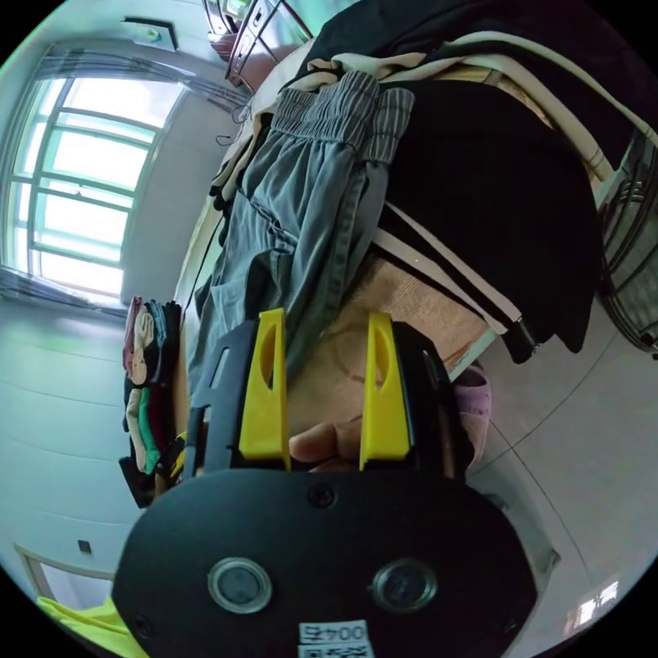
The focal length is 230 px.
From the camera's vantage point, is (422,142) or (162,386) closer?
(422,142)

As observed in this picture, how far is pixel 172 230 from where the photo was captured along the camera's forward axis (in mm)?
1898

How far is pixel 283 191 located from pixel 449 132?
16.7cm

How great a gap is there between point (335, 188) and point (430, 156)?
0.248ft

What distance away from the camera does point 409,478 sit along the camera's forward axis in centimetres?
4.8

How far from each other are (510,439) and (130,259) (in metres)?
3.191

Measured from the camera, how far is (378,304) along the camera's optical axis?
7.51 inches

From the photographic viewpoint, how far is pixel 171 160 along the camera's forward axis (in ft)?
4.797

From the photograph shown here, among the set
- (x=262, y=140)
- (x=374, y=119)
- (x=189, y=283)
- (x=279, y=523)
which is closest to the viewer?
(x=279, y=523)

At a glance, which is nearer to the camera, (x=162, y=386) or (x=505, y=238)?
(x=505, y=238)

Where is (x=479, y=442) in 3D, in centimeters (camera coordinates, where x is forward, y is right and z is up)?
(52.5, 42.7, -32.5)

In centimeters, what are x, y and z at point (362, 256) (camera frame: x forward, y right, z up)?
(16.4, 2.5, 5.4)

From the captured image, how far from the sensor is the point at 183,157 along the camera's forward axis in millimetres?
1490

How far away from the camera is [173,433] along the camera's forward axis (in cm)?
97.0

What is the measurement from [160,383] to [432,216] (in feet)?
4.823

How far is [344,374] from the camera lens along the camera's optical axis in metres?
0.225

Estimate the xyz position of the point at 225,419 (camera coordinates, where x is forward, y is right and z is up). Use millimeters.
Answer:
(67, -33, -30)

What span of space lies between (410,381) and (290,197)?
8.04 inches

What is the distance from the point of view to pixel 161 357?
1.008 metres

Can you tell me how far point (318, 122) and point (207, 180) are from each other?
7.373ft

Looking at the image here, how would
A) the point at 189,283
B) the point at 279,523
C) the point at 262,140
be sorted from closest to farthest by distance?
the point at 279,523 < the point at 262,140 < the point at 189,283

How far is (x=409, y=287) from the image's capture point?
7.06 inches

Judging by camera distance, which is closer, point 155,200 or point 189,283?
point 189,283
